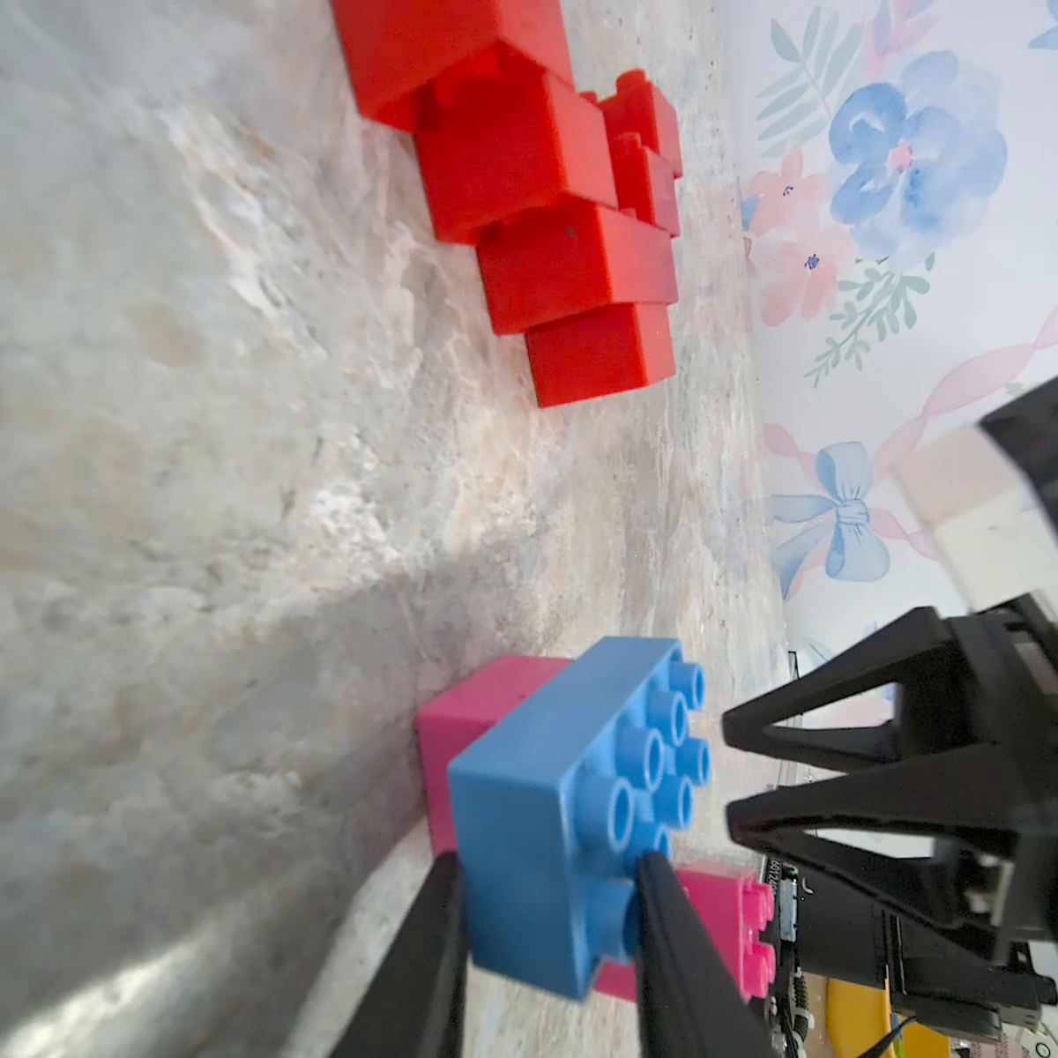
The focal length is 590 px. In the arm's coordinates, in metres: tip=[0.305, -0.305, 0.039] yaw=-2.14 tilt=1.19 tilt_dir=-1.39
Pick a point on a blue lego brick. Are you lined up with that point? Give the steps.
Blue lego brick: pixel (542, 815)
Spot straight below the gripper: (419, 850)
Error right in the picture ~ -0.016 m, ignoring height (the point only appears right of the landing spot because of the viewpoint)
Error up in the picture ~ 0.012 m
Picture right, in the arm's axes = (cos(yaw), sin(yaw)) = (cos(-2.14), sin(-2.14)) = (-0.539, -0.842)
Picture up, in the arm's axes = (-sin(yaw), cos(yaw)) = (0.842, -0.539)
Move = error right * picture right + error up * picture up = -0.016 * (-0.539, -0.842) + 0.012 * (0.842, -0.539) = (0.019, 0.007) m
New position = tip + move = (0.305, -0.305) + (0.019, 0.007) = (0.324, -0.298) m
Length of the move = sqrt(0.019**2 + 0.007**2) = 0.02025 m
Lined up (within 0.02 m)? 0.02025 >= 0.02, so no
